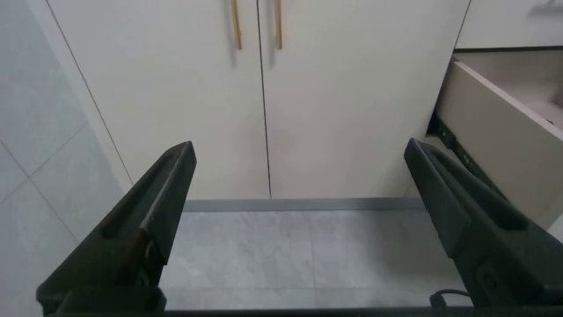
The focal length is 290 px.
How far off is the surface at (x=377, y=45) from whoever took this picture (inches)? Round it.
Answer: 23in
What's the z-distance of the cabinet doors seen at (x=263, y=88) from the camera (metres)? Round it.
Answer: 0.65m
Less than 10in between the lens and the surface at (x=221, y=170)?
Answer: no
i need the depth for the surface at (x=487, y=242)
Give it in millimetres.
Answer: 76mm
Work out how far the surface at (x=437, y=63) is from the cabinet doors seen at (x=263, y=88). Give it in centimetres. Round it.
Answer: 39cm
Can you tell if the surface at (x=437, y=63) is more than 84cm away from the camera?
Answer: no
